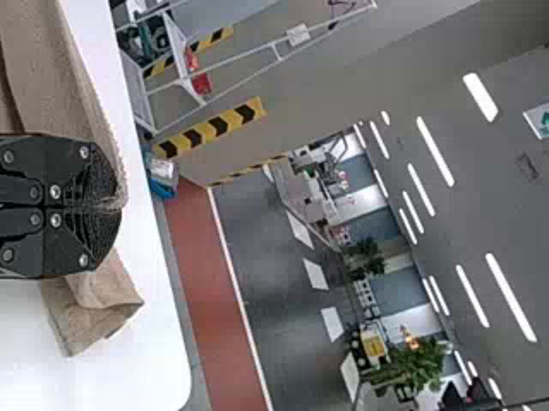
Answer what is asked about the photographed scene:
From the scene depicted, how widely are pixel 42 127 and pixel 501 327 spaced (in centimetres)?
778.6

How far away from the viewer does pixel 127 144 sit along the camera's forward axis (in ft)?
1.662

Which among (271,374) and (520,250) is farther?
(520,250)

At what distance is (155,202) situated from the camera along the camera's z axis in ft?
7.263

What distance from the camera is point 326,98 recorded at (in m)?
2.433

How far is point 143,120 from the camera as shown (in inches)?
90.82

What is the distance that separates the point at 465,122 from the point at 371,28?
117.64 inches

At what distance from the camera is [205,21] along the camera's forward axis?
2551 mm

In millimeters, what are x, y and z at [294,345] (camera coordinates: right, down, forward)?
(203, 1502, 4026)

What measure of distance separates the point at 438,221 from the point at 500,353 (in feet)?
9.021

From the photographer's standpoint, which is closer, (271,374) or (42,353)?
(42,353)

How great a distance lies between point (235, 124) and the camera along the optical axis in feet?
7.679

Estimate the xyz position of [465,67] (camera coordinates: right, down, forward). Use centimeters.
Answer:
(129.3, -94.0, 261.7)

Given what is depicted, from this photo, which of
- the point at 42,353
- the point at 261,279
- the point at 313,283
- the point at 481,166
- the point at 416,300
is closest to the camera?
the point at 42,353

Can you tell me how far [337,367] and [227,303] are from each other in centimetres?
383.9

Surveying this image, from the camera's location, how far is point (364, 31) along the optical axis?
2.178 meters

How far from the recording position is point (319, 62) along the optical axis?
222.0 cm

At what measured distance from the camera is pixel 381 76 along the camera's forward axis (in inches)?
94.17

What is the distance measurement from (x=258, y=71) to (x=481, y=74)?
8.705 feet

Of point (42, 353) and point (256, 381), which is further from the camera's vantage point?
point (256, 381)

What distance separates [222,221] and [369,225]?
11641 millimetres

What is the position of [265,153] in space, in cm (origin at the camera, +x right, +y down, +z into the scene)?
(-7.8, -40.1, 285.5)

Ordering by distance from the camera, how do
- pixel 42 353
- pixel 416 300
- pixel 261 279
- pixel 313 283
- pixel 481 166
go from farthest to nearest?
pixel 416 300 → pixel 313 283 → pixel 481 166 → pixel 261 279 → pixel 42 353
